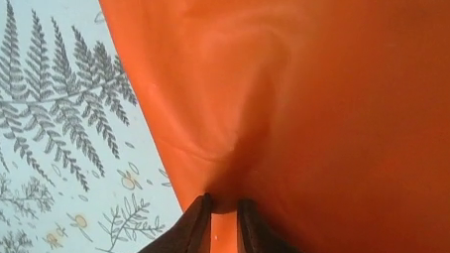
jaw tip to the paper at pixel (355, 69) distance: 7.0 cm
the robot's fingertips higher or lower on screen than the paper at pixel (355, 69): lower
